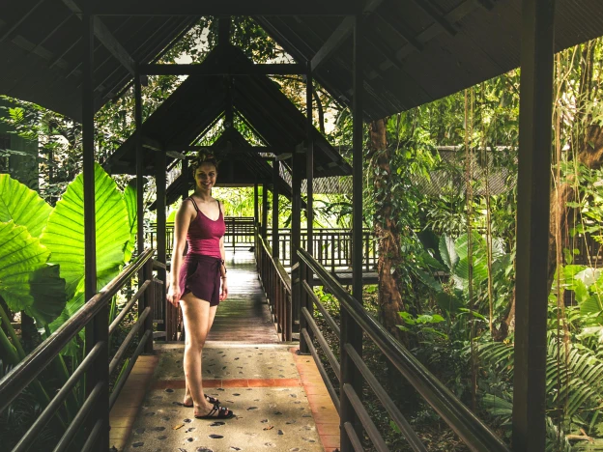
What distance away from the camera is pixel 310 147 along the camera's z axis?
20.9ft

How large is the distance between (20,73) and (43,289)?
1.90 m

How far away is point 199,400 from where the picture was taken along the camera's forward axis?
14.2 feet

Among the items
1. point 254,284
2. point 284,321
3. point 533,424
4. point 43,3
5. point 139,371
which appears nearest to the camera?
point 533,424

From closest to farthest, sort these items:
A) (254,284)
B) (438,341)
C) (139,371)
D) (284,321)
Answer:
(139,371), (284,321), (438,341), (254,284)

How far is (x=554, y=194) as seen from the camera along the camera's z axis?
665 cm

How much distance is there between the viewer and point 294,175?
7740 millimetres

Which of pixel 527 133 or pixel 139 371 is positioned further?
pixel 139 371

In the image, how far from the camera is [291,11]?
388 centimetres

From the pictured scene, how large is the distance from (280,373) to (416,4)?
3228 millimetres

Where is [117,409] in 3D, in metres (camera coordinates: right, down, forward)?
(-1.25, 1.24, 4.54)

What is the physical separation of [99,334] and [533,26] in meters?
2.98

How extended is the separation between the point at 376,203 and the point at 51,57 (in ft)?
17.2

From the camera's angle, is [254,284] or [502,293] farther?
[254,284]

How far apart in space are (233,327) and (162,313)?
2.94 metres

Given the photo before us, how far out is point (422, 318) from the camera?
8016 mm

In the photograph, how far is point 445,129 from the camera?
9292 millimetres

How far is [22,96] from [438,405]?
392 cm

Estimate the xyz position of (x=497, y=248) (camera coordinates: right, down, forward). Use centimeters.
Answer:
(285, 33, 952)

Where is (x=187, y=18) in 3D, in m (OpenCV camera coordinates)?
(-1.17, -2.15, 6.92)

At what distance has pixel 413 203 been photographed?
9161 mm

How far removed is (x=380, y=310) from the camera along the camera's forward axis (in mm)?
9431
